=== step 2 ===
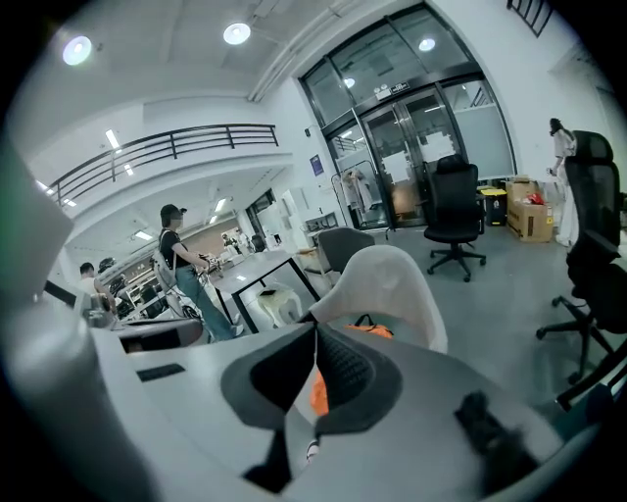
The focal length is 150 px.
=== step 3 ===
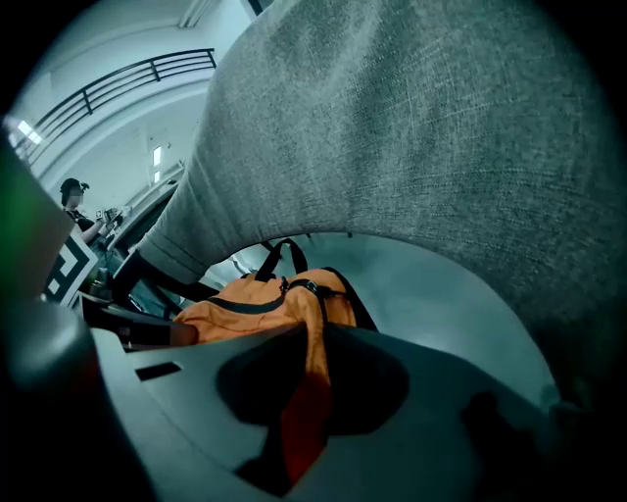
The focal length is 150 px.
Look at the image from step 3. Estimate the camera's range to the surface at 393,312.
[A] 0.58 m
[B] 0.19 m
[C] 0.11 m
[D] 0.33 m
A
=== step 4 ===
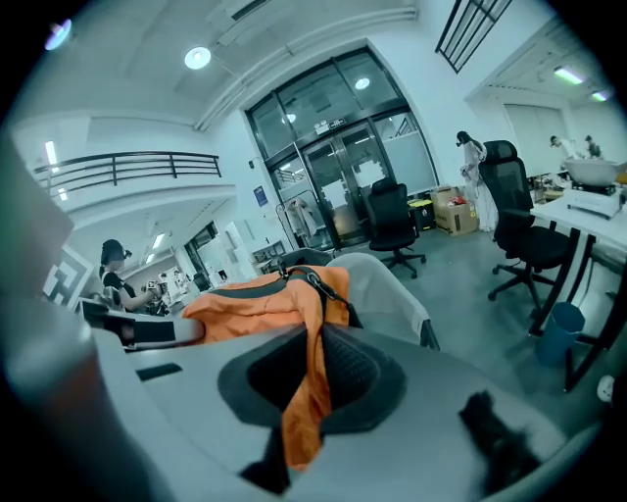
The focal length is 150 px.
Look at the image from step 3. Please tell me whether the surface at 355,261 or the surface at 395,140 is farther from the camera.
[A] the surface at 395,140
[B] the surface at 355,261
B
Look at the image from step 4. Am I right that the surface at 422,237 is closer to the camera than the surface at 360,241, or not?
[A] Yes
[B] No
A
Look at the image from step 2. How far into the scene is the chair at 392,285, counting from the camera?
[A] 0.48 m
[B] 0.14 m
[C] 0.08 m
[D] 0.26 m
A
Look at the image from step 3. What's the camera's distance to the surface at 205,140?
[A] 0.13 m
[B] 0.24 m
A
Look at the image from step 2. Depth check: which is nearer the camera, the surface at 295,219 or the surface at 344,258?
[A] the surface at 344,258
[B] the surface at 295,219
A
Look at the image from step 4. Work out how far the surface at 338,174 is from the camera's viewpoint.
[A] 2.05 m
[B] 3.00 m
B
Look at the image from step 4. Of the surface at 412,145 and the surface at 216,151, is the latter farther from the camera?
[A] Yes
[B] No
A
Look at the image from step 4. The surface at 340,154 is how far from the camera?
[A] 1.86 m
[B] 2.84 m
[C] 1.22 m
B
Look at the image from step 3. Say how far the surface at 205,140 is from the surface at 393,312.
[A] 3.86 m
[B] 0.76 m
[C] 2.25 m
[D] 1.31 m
B
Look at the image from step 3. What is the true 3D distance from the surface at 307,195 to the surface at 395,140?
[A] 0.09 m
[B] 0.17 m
A
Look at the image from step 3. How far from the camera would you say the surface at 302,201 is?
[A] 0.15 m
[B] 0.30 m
A
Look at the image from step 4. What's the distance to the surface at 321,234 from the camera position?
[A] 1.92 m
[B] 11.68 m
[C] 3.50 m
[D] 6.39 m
C
